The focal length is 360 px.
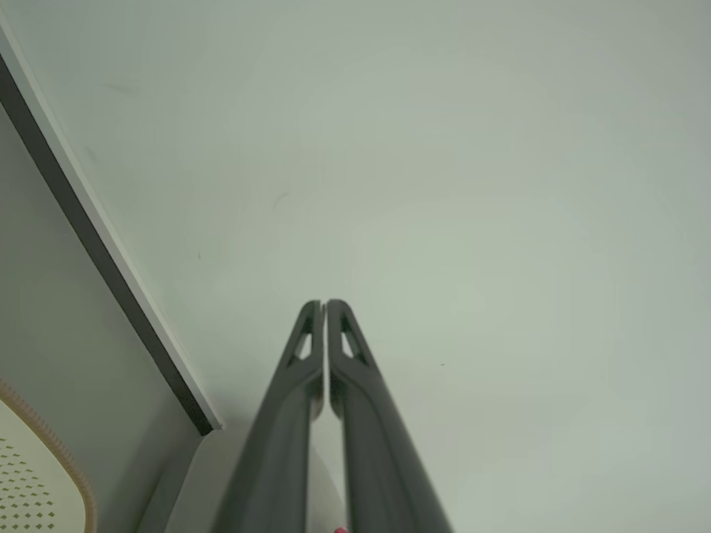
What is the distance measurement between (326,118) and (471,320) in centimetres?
44.0

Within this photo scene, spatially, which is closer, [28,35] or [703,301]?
[28,35]

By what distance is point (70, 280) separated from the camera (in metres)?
0.560

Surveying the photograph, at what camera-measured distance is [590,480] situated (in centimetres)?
92.4

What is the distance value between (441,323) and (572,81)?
16.58 inches

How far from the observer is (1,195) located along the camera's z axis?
46.2cm

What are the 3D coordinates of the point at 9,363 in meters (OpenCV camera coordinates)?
(-0.477, 0.134, 0.433)

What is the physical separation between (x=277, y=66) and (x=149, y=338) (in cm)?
57.2

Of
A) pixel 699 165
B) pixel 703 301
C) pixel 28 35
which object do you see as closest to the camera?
pixel 28 35

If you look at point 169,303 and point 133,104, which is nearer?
point 133,104

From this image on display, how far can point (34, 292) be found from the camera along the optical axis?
0.489 m

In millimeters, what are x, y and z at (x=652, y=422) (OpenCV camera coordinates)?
(653, 343, 824)

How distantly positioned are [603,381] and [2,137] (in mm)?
1148

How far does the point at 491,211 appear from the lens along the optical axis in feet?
1.964

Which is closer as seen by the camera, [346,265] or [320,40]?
[320,40]

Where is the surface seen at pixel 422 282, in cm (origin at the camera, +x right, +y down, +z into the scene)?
(11.7, 2.8, 65.7)

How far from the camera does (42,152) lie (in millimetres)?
516

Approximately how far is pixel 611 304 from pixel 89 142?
92.3 centimetres

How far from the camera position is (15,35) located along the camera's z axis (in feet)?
1.468

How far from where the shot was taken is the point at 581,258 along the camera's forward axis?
0.640 metres

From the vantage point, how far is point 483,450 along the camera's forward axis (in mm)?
880

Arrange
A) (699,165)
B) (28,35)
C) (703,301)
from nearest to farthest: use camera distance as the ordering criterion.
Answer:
(28,35)
(699,165)
(703,301)

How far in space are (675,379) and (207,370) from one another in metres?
0.969
